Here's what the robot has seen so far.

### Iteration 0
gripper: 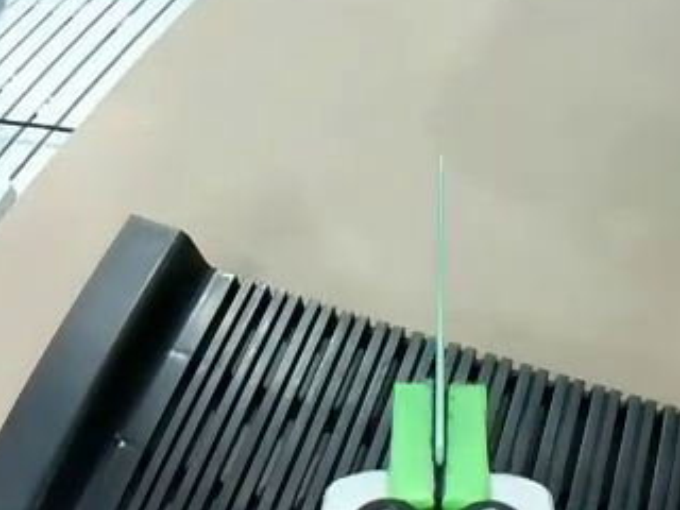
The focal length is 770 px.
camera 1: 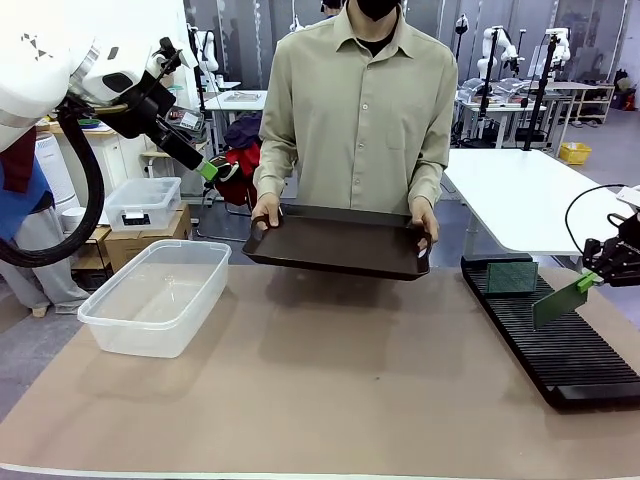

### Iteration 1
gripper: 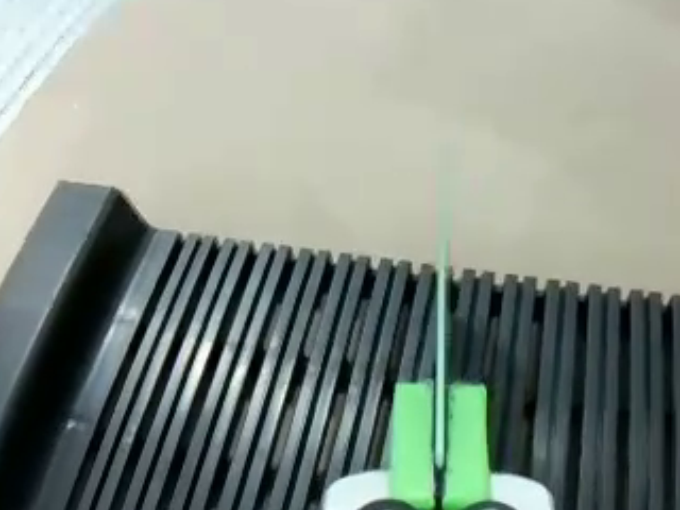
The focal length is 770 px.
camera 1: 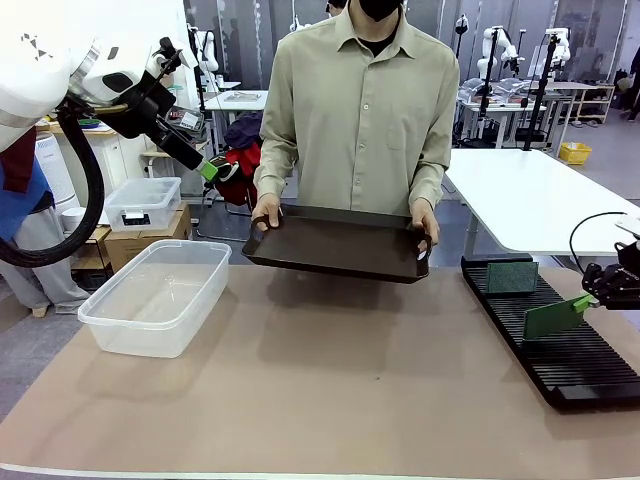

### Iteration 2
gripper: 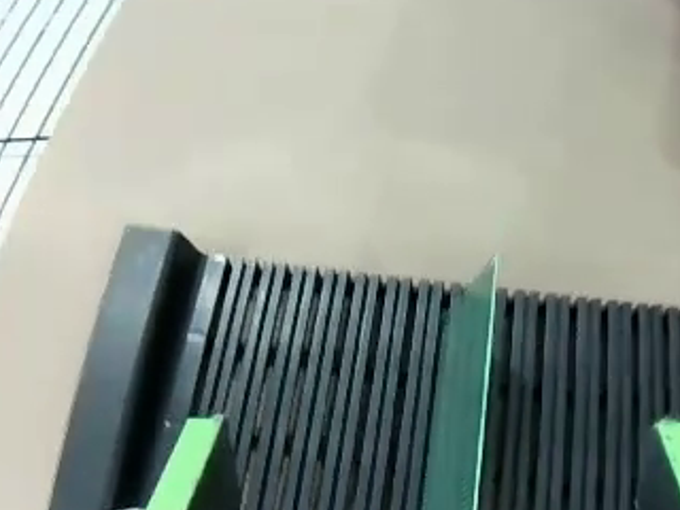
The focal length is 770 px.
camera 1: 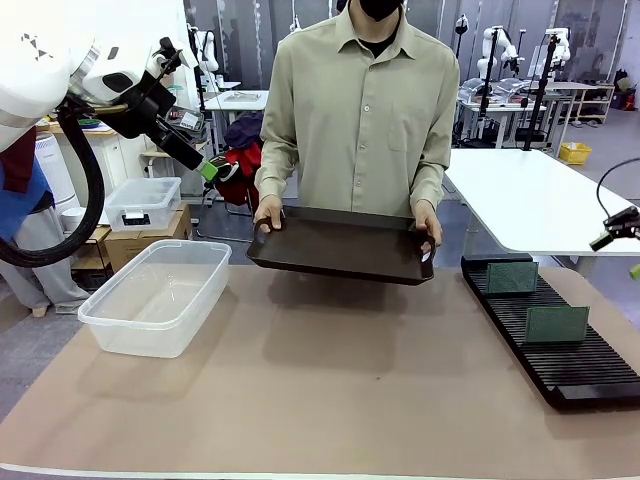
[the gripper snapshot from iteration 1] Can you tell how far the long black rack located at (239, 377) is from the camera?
10.4 inches
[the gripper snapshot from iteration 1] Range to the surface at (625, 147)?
13.5 inches
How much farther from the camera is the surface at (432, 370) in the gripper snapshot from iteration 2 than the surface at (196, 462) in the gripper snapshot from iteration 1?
4.3 inches
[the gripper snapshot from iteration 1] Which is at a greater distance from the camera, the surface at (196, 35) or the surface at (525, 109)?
The surface at (196, 35)
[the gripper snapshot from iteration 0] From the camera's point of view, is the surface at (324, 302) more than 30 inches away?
No
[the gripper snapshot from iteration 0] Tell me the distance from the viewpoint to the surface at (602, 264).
14.2 inches
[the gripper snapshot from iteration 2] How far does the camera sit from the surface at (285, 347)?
14.4 inches
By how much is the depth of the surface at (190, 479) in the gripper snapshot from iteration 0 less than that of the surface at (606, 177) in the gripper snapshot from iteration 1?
1.8 inches
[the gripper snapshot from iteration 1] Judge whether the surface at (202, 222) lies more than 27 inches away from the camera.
No
